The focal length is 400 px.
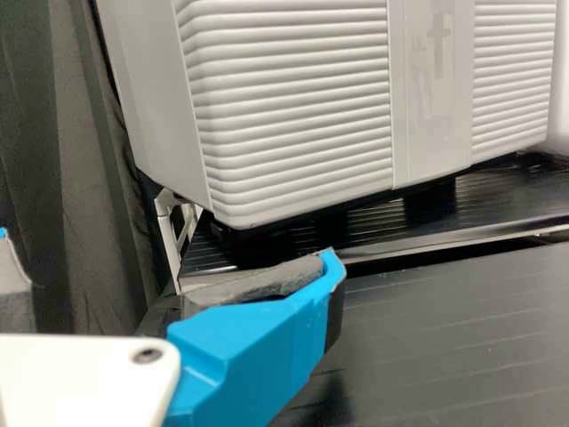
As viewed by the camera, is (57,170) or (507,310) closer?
(507,310)

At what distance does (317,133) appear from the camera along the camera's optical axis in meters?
0.32

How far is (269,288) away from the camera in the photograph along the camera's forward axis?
0.13 m

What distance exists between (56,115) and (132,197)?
239 mm

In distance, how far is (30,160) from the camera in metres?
0.87

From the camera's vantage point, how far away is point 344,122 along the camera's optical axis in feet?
1.06

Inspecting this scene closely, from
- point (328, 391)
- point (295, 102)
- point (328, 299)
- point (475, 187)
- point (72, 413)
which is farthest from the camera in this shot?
point (475, 187)

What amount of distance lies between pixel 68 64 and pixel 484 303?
943 mm

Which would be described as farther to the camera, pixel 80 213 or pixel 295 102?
pixel 80 213

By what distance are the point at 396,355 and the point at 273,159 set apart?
16.1 centimetres

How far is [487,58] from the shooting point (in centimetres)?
39.0

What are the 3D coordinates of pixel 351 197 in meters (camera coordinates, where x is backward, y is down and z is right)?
(-0.345, -0.011, 0.060)

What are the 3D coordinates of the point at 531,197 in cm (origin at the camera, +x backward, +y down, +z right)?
(-42.6, -1.4, 26.4)

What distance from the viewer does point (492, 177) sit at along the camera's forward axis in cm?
50.0

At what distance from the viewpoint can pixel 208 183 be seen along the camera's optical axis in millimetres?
323

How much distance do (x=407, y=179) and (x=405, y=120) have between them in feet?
0.18

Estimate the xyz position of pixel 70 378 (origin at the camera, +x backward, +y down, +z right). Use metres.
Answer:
(-0.070, 0.029, -0.037)

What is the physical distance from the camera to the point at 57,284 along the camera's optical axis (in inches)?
35.55

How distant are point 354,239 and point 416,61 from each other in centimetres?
16.8

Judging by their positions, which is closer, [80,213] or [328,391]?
[328,391]

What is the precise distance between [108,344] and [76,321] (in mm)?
1007

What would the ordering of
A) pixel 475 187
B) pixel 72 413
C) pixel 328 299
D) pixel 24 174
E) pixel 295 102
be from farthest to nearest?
1. pixel 24 174
2. pixel 475 187
3. pixel 295 102
4. pixel 328 299
5. pixel 72 413

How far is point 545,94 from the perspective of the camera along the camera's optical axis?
0.45m
